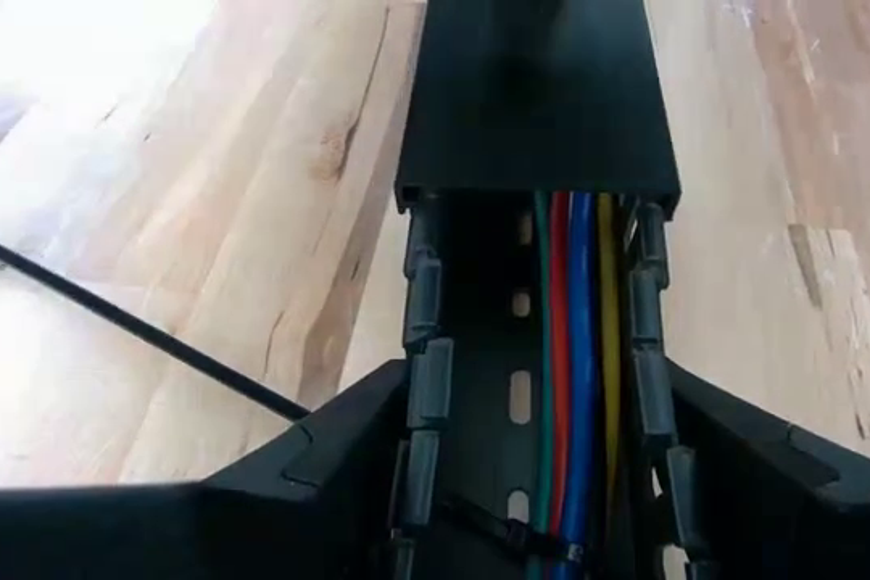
[request] Point the gripper at the thin dark strip at [495, 524]: going by the camera picture, up or down? Reply in plain English.
[reply] In the picture, down.
